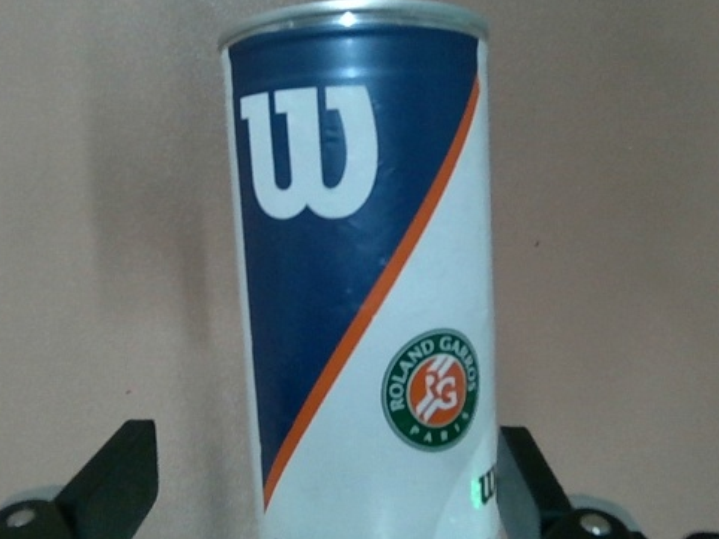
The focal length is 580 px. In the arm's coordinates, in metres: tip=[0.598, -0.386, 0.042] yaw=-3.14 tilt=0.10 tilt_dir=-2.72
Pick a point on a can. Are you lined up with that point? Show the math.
Can: pixel (357, 109)
Where the gripper would land: (327, 458)
Gap right in the picture ≈ 0.008 m
Gap up in the picture ≈ 0.094 m
Picture right, in the arm's axes = (cos(yaw), sin(yaw)) = (cos(-3.14), sin(-3.14)) = (-1.000, -0.002)
Picture up, in the arm's axes = (-sin(yaw), cos(yaw)) = (0.002, -1.000)
Move = gap right × picture right + gap up × picture up = 0.008 × (-1.000, -0.002) + 0.094 × (0.002, -1.000) = (-0.008, -0.094) m
Goal = tip + move = (0.598, -0.386) + (-0.008, -0.094) = (0.590, -0.480) m
Distance to move = √((-0.008)² + (-0.094)²) = 0.094 m
Lined up (within 0.02 m)? 0.094 ≥ 0.02, so no
